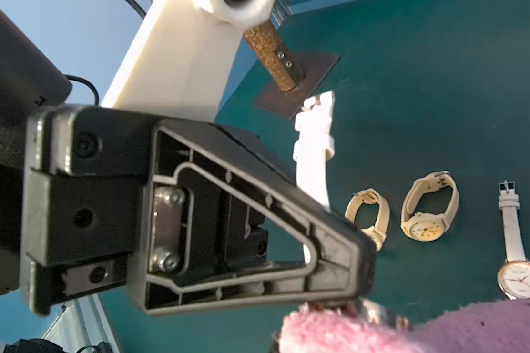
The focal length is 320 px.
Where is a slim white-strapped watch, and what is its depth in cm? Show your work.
Pixel: (422, 226)
Edge pixels: (416, 239), (445, 171)
Size in pixels = √((445 − 416)² + (239 − 171)²) = 74 px
Real size ≈ 7.5 cm
Distance from the camera = focal length × real size / size in pixels = 320 × 7.5 / 74 = 32.4 cm
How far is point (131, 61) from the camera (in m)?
0.111
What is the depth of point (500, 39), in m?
0.410
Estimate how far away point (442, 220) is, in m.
0.299
